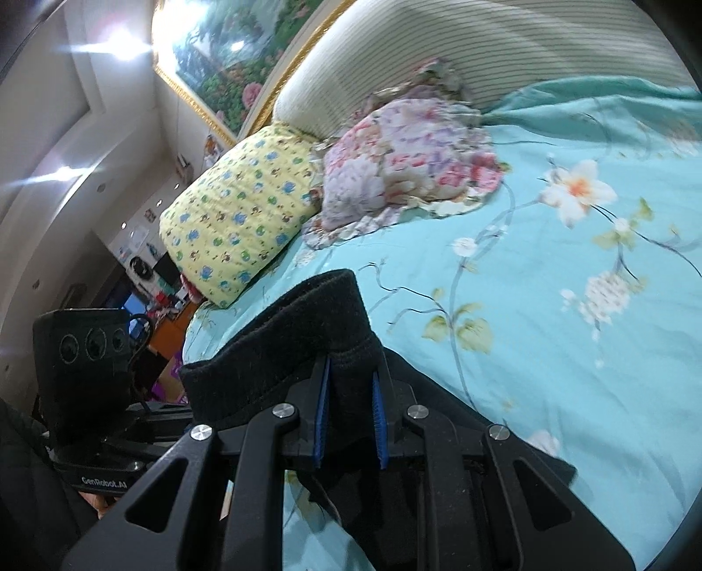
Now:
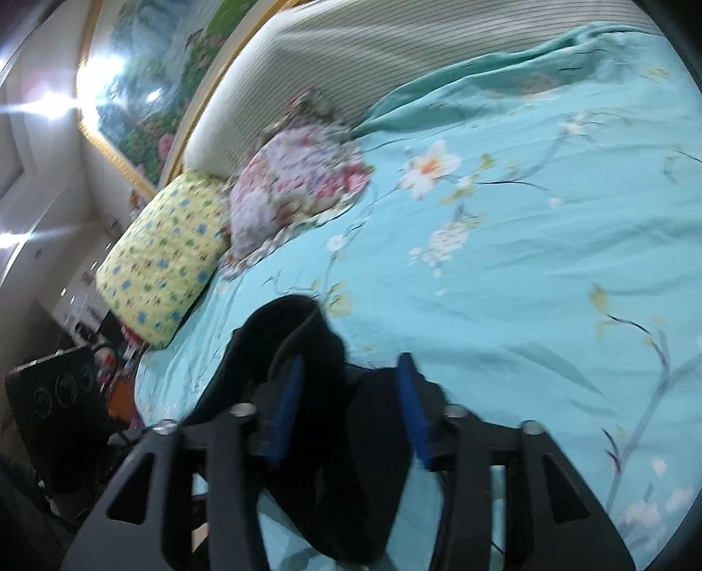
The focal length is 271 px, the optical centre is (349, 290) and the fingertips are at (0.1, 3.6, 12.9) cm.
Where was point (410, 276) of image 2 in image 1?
[563, 325]
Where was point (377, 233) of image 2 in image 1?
[518, 252]
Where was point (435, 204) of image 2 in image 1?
[589, 240]
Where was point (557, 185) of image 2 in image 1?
out of view
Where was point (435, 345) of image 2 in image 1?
[588, 430]
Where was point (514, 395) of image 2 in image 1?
[632, 500]
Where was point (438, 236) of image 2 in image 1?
[595, 285]
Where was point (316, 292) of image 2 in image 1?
[438, 305]
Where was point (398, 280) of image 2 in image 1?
[549, 327]
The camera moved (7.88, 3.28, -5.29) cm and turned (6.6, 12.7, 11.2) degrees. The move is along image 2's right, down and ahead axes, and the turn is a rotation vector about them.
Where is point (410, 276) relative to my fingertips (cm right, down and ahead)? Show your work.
Same point in image 1: (563, 325)
Lens distortion: too large to triangulate
Depth ≈ 24.8 cm
Right of the camera = (x − centre x) × depth ÷ focal length = (410 − 349) × 24.8 ÷ 271 = 5.6 cm
Down from the camera = (y − centre y) × depth ÷ focal length = (276 − 290) × 24.8 ÷ 271 = -1.3 cm
From the fingertips = (right, down, depth) − fingertips = (5.6, -1.3, 24.8) − (0.1, 3.6, 12.9) = (5.5, -4.9, 11.9) cm
Between the fingers? no
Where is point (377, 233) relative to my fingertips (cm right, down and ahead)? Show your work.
Same point in image 1: (518, 252)
Lens distortion: too large to triangulate
Depth ≈ 33.2 cm
Right of the camera ≈ 3.6 cm
Down from the camera ≈ -7.0 cm
From the fingertips = (right, down, depth) − fingertips = (3.6, -7.0, 33.2) − (0.1, 3.6, 12.9) = (3.5, -10.6, 20.3) cm
Between the fingers? no
